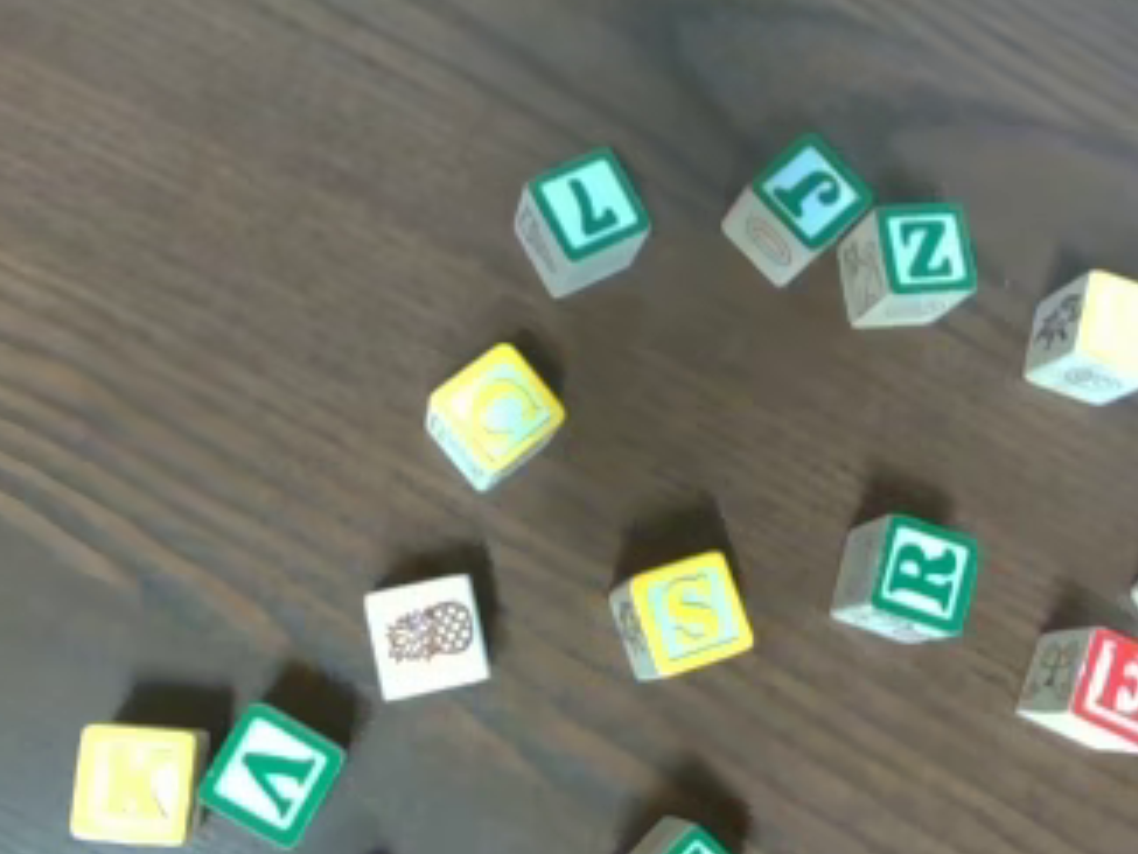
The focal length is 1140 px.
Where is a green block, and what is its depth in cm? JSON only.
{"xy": [267, 789], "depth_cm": 30.8}
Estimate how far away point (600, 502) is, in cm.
36.2
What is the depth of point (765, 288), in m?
0.38
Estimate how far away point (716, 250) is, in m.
0.38
